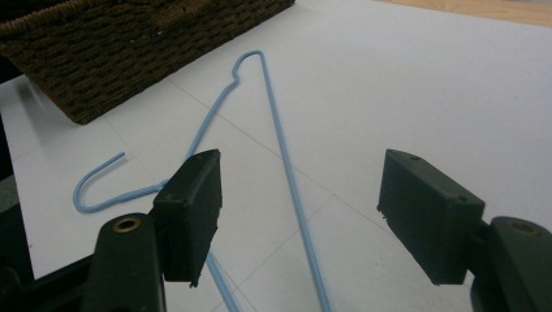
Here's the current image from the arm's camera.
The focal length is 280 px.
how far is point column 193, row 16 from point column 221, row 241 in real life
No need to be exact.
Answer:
296 mm
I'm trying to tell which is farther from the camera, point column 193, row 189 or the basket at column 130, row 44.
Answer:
the basket at column 130, row 44
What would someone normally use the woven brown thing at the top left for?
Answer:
It's a basket, normally used for storing or carrying things.
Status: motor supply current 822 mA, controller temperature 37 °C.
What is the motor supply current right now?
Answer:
822 mA
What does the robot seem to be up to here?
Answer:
It seems to be reaching its open gripper toward a blue hanger on a white surface.
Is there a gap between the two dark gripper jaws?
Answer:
Yes, they're open.
